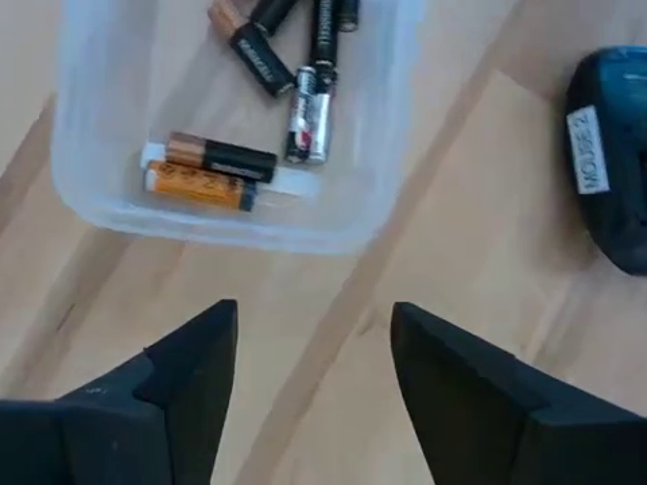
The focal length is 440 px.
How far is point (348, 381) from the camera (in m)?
0.203
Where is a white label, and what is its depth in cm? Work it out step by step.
Location: (582, 121)
Edges: (580, 110), (595, 193)
Apparent span = √((595 - 580)² + (193 - 110)²) = 84 px
Physical span ≈ 4.2 cm
Depth = focal length · physical span / apparent span = 440 · 4.2 / 84 = 22.0 cm
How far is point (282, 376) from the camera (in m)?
0.200
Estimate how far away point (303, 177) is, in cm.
20.4
